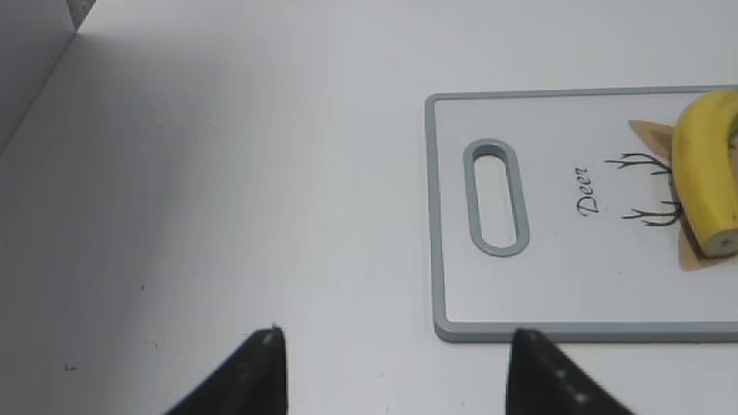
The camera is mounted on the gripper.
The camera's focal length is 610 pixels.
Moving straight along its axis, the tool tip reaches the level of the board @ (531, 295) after 251 millimetres.
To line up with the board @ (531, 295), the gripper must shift right.
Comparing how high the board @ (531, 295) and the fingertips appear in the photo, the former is higher.
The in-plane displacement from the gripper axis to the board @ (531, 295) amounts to 91 millimetres right and 117 millimetres down.
